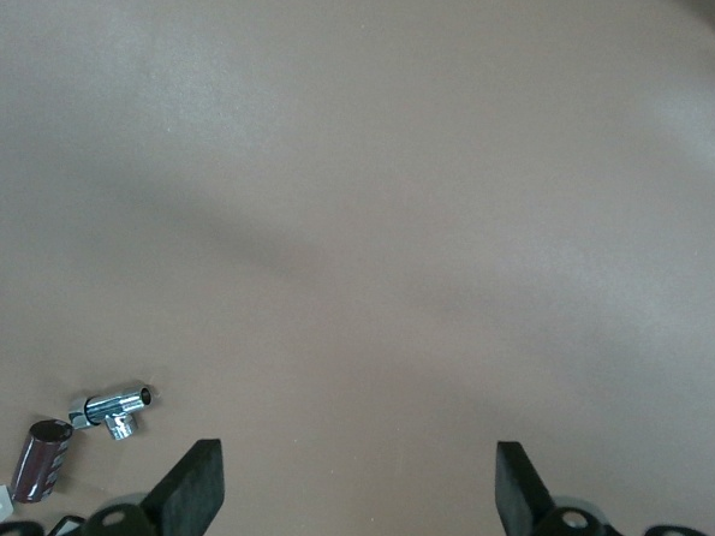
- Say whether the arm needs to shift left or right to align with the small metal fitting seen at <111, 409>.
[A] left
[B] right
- A
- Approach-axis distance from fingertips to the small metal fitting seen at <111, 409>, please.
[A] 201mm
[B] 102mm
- A
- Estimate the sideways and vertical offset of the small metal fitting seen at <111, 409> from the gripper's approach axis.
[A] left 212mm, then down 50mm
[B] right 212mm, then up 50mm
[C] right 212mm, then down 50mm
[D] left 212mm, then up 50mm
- A
